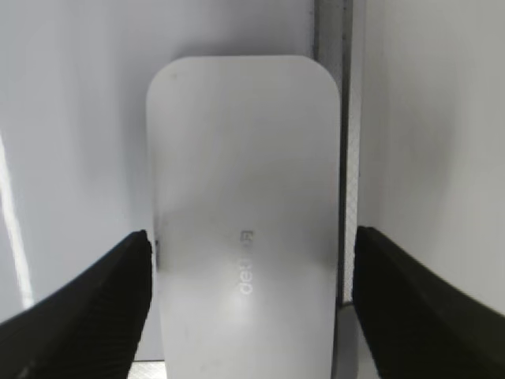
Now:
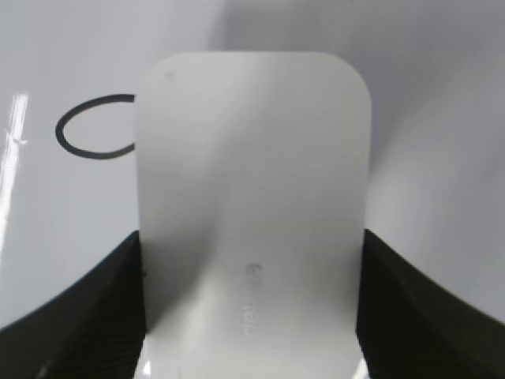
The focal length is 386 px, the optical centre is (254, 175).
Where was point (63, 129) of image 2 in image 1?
out of view
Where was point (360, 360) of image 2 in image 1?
moved
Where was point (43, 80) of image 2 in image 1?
out of view
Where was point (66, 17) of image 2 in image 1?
out of view
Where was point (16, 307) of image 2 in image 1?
out of view
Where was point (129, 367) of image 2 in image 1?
on the gripper
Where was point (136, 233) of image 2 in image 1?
on the gripper
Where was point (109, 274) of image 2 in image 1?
on the gripper
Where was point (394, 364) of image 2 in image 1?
on the gripper
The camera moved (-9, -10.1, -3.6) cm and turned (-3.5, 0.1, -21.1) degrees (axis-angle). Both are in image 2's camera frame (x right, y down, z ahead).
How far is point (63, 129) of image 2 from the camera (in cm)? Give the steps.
Same point in image 1: out of view, so can't triangulate
Depth by eye ~ 17.8 cm
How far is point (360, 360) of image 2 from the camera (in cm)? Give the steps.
Same point in image 1: it moved, so can't triangulate
Depth by eye ~ 11.5 cm
